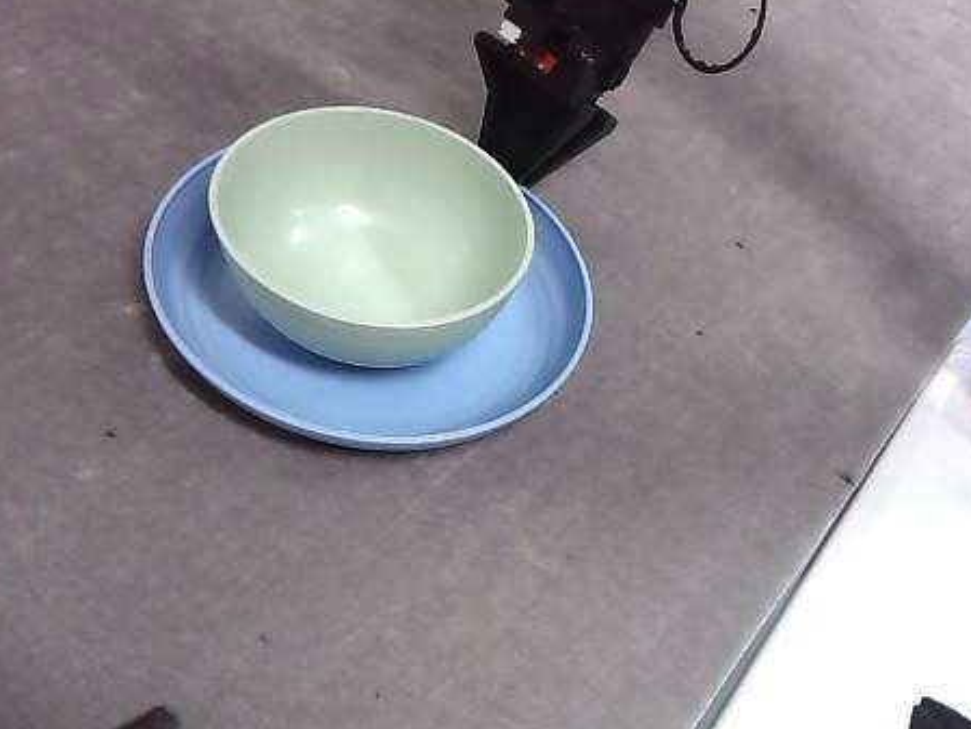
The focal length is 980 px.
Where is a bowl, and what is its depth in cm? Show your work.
Position in the image: (370, 223)
Endpoints: (264, 124), (475, 335)
Apparent size = √((475 − 264)² + (335 − 124)²) = 298 px
Real size ≈ 13.3 cm
Depth = focal length × real size / apparent size = 980 × 13.3 / 298 = 43.7 cm
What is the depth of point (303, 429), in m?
0.401
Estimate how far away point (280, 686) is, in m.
0.354
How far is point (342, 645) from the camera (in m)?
0.369
